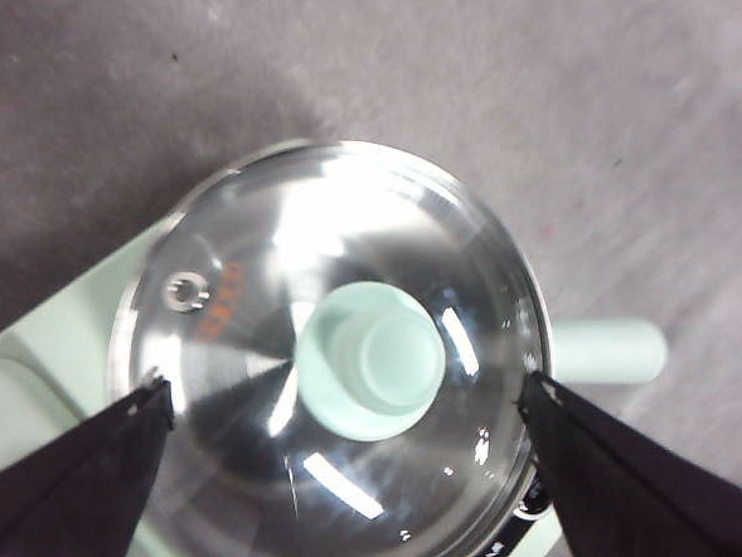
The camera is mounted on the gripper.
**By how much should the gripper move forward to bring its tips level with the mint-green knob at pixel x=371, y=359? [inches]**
1.2 inches along the approach axis.

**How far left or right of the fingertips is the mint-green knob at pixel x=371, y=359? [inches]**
Around 0.2 inches to the right.

